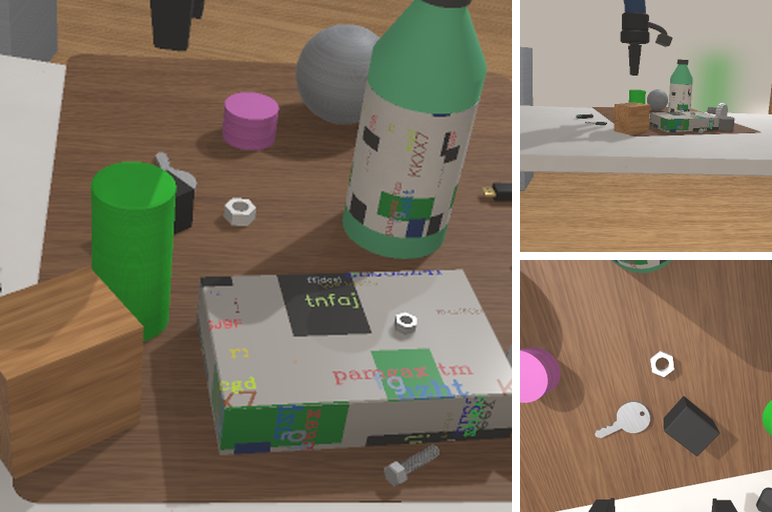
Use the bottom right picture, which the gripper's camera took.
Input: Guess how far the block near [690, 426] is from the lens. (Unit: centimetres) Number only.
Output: 17.6
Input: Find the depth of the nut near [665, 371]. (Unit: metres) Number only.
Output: 0.188
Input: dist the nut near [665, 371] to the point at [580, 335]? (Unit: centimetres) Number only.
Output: 6.6
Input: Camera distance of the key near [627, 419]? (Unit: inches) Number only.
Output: 8.0
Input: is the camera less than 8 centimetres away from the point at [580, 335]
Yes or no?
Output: no
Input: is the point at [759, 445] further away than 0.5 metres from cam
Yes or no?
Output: no
